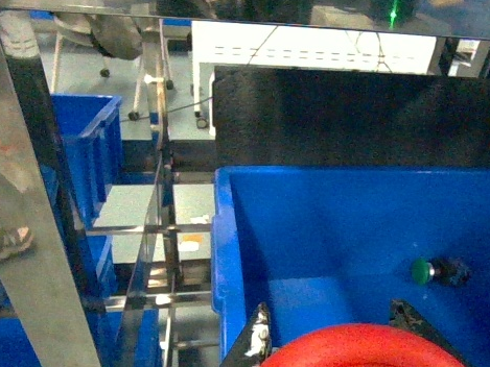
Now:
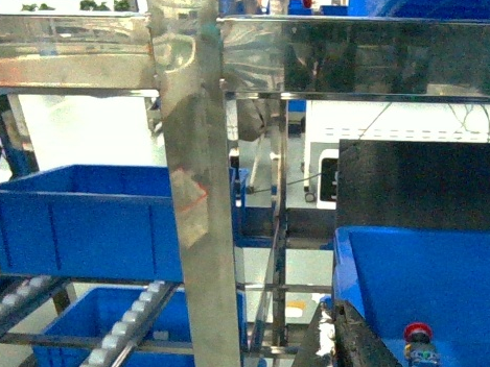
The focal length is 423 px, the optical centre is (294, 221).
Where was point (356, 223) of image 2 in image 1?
[238, 163]
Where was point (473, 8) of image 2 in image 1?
out of view
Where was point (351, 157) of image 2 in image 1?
[228, 89]
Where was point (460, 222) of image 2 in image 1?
[346, 158]
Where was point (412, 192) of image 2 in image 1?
[296, 127]
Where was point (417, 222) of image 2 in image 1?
[303, 159]
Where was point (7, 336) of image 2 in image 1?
out of view
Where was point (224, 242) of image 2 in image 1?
[42, 218]
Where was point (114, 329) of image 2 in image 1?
out of view
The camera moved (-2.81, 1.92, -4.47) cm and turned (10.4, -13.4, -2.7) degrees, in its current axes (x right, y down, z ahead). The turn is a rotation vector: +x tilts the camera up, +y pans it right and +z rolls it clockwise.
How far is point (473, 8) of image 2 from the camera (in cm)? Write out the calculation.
Match in image 1: out of view, so can't triangulate
Estimated depth ≈ 24.1 cm
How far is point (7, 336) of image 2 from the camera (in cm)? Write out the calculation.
Match in image 1: out of view, so can't triangulate
Estimated depth ≈ 69.1 cm
